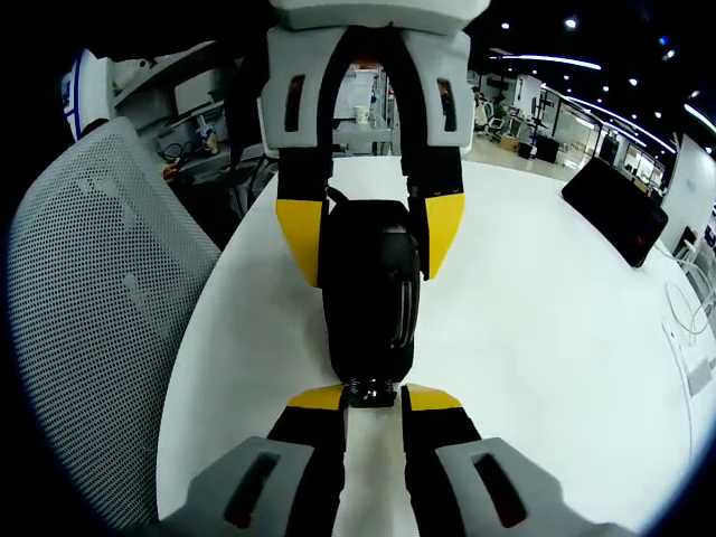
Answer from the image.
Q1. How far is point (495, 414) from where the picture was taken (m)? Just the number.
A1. 0.111

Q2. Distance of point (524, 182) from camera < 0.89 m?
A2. Yes

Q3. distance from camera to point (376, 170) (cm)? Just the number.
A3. 35.8

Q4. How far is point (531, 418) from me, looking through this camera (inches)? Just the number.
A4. 4.1

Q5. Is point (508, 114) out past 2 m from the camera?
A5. Yes

